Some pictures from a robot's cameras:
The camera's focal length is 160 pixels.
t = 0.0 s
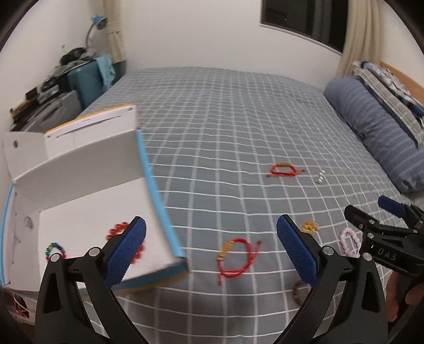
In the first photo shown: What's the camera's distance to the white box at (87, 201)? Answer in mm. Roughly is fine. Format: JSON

{"estimate_mm": 271}

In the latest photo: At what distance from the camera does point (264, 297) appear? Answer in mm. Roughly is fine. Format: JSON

{"estimate_mm": 180}

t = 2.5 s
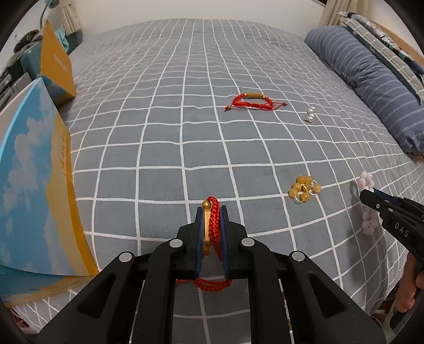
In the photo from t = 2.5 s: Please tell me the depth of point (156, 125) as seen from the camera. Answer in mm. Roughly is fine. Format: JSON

{"estimate_mm": 197}

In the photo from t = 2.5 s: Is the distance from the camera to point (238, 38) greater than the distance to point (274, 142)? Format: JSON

{"estimate": true}

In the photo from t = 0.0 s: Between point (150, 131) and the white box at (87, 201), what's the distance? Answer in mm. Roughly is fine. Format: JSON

{"estimate_mm": 288}

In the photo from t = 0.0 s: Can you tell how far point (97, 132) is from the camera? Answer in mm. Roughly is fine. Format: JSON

{"estimate_mm": 394}

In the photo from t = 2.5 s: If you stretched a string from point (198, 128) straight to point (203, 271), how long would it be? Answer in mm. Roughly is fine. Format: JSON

{"estimate_mm": 160}

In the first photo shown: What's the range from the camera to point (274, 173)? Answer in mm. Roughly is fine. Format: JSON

{"estimate_mm": 356}

